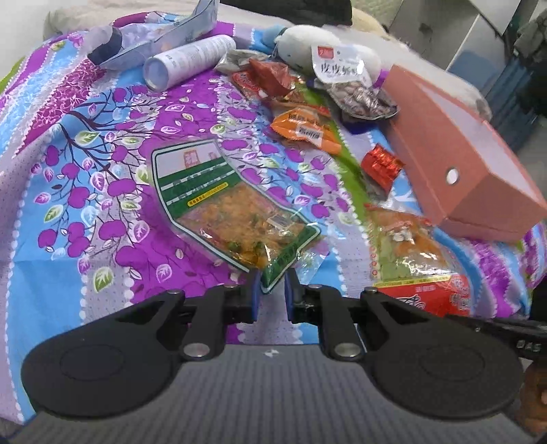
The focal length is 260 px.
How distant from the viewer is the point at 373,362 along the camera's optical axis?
0.052 m

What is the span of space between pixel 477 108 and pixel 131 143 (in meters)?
1.370

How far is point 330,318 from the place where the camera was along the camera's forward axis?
78 millimetres

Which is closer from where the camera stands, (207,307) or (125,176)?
(207,307)

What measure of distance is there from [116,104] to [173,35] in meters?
0.149

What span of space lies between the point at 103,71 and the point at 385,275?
478 millimetres

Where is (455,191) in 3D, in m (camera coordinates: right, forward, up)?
(0.226, 0.259, 0.028)

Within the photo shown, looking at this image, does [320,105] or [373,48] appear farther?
[373,48]

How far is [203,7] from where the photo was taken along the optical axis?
306mm

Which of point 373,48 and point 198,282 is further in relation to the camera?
point 373,48

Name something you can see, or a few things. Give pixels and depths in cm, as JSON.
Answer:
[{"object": "shiny red foil wrapper", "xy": [381, 166], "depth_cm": 33.1}, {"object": "salmon-pink cardboard box", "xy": [455, 150], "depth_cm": 25.9}, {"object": "orange foil sachet", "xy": [304, 128], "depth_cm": 31.6}]

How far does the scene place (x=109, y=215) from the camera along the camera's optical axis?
18.4 centimetres

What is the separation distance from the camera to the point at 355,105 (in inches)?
14.84

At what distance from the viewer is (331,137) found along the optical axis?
0.323 meters

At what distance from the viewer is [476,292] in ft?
0.810

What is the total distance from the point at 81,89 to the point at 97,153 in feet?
0.515

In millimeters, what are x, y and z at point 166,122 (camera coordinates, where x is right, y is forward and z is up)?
(-122, 263, 106)

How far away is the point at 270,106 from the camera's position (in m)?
0.365
